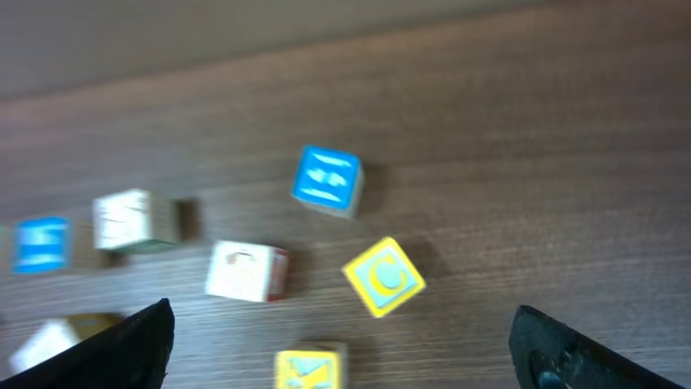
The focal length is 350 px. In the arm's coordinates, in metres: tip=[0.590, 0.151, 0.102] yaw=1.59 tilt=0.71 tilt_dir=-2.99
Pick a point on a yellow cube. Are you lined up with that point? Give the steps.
Yellow cube: pixel (382, 275)
Going straight down, the gripper lands at: (364, 306)
Error right in the picture: about 0.011 m
Error up in the picture: about 0.016 m
Picture right, in the arm's axes = (cos(yaw), sin(yaw)) = (cos(1.59), sin(1.59)) = (-0.019, 1.000)
Picture up, in the arm's axes = (-sin(yaw), cos(yaw)) = (-1.000, -0.019)
Move = error right * picture right + error up * picture up = 0.011 * (-0.019, 1.000) + 0.016 * (-1.000, -0.019) = (-0.016, 0.011) m
New position = tip + move = (0.590, 0.151) + (-0.016, 0.011) = (0.574, 0.162) m
Length of the move = sqrt((-0.016)^2 + 0.011^2) = 0.019 m
Lined up (within 0.02 m)? 0.019 < 0.02, so yes
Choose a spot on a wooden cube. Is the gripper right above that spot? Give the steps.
Wooden cube: pixel (248, 268)
Going straight down, the gripper lands at: (364, 306)
Error right in the picture: about -0.059 m
Error up in the picture: about 0.019 m
Picture right, in the arm's axes = (cos(yaw), sin(yaw)) = (cos(1.59), sin(1.59)) = (-0.019, 1.000)
Picture up, in the arm's axes = (-sin(yaw), cos(yaw)) = (-1.000, -0.019)
Move = error right * picture right + error up * picture up = -0.059 * (-0.019, 1.000) + 0.019 * (-1.000, -0.019) = (-0.018, -0.059) m
New position = tip + move = (0.590, 0.151) + (-0.018, -0.059) = (0.572, 0.092) m
Length of the move = sqrt((-0.018)^2 + (-0.059)^2) = 0.062 m
Lined up (within 0.02 m)? 0.062 >= 0.02, so no
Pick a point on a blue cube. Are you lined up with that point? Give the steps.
Blue cube: pixel (329, 177)
Going straight down, the gripper lands at: (364, 306)
Error right in the picture: about -0.016 m
Error up in the picture: about 0.067 m
Picture right, in the arm's axes = (cos(yaw), sin(yaw)) = (cos(1.59), sin(1.59)) = (-0.019, 1.000)
Picture up, in the arm's axes = (-sin(yaw), cos(yaw)) = (-1.000, -0.019)
Move = error right * picture right + error up * picture up = -0.016 * (-0.019, 1.000) + 0.067 * (-1.000, -0.019) = (-0.067, -0.017) m
New position = tip + move = (0.590, 0.151) + (-0.067, -0.017) = (0.523, 0.134) m
Length of the move = sqrt((-0.067)^2 + (-0.017)^2) = 0.069 m
Lined up (within 0.02 m)? 0.069 >= 0.02, so no
